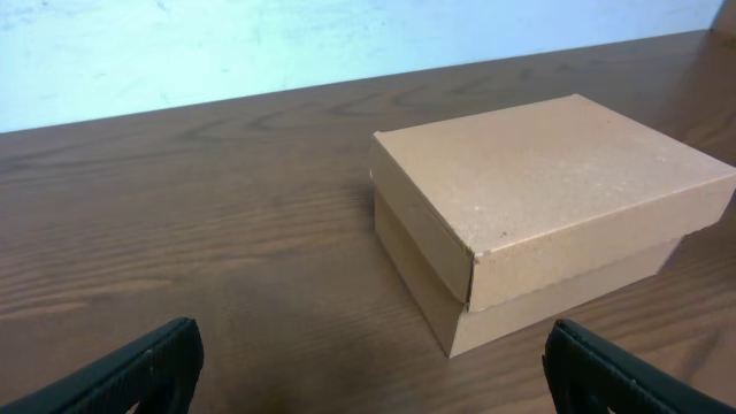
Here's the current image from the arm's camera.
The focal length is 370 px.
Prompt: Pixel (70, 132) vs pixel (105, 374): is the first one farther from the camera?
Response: yes

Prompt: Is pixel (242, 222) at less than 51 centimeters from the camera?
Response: yes

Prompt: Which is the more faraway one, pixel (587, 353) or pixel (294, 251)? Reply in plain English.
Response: Pixel (294, 251) is deeper.

